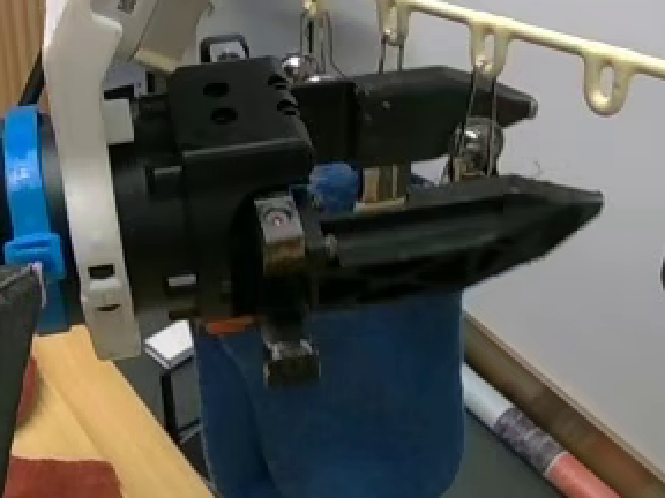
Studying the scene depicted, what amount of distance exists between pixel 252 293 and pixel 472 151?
2.75 inches

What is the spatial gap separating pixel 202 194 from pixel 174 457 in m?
0.278

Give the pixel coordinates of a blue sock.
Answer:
(333, 404)

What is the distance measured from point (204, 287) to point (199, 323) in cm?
2.8

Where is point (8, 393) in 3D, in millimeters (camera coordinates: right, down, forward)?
(-34, 15, 94)

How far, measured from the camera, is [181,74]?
0.655 feet

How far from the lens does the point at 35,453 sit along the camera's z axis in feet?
1.370

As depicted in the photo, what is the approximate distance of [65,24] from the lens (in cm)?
17.0

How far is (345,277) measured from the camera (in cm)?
19.4

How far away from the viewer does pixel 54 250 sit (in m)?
0.186

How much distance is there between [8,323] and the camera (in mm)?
94

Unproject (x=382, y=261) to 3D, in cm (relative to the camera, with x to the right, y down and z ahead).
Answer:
(1.0, 0.3, 19.5)

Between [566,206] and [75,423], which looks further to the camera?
[75,423]

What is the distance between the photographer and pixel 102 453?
1.405ft

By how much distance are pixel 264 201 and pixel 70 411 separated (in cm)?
29.5

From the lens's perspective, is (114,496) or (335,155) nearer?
(335,155)

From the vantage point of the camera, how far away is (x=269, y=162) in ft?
0.608
